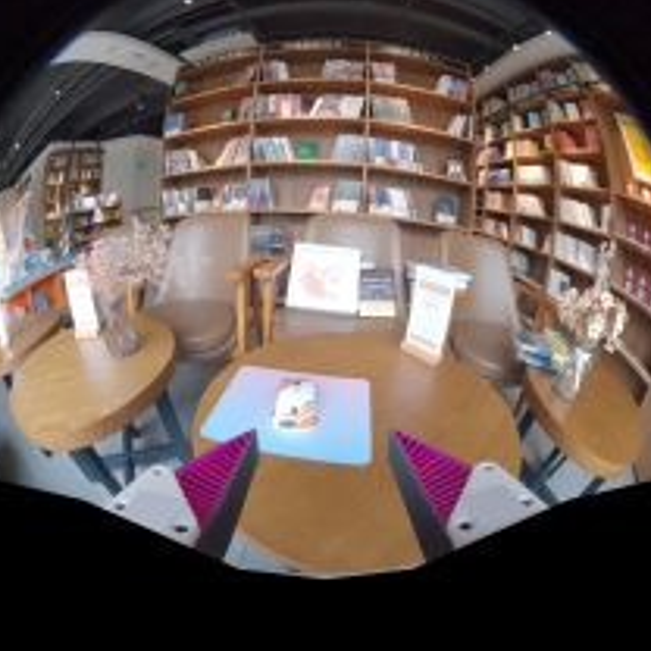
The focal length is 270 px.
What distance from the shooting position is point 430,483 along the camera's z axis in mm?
93

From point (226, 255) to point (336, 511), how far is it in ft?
3.846

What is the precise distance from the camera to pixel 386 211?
6.102 feet

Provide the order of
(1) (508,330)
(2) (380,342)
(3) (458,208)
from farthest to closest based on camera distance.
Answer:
(3) (458,208), (1) (508,330), (2) (380,342)

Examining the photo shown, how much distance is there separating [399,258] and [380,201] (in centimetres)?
88.5

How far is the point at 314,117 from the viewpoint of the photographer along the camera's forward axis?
1528mm

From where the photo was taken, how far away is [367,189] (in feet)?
5.985

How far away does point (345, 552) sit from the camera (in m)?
0.225

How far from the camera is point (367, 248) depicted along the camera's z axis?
1.195 meters

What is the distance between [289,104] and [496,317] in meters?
1.967

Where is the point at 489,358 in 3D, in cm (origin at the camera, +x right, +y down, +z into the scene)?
(56.9, 11.1, 82.3)

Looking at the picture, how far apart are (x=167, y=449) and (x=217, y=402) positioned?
1.743 ft

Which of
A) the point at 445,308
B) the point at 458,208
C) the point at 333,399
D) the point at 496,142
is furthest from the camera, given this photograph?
the point at 496,142

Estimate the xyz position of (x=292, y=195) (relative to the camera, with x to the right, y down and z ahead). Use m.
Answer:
(-0.274, -1.087, 2.104)

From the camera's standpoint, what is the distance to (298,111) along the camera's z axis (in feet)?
5.036

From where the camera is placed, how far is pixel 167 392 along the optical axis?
0.683m

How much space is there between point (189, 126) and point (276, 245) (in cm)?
139.1

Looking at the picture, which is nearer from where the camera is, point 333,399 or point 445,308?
point 333,399

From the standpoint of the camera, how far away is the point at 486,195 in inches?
116.41

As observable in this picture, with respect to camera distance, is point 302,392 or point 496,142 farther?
point 496,142

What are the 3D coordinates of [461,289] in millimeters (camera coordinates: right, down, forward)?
(461, -124, 845)

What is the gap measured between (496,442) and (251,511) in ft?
1.312

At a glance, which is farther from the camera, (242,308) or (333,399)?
(242,308)
